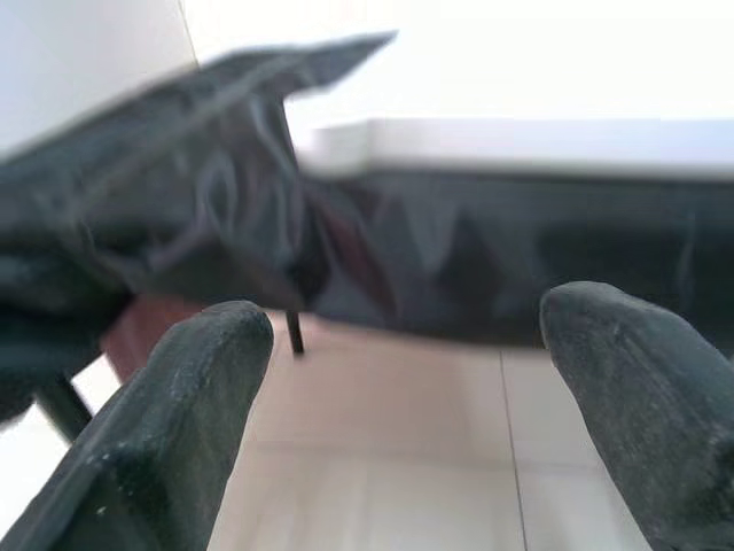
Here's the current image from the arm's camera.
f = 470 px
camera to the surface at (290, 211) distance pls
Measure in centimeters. 24.3
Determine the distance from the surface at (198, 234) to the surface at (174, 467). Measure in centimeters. 19.1
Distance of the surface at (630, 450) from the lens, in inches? 2.8
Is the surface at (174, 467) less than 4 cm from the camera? No
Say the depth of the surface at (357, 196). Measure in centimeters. 23.6
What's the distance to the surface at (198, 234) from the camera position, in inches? 9.3
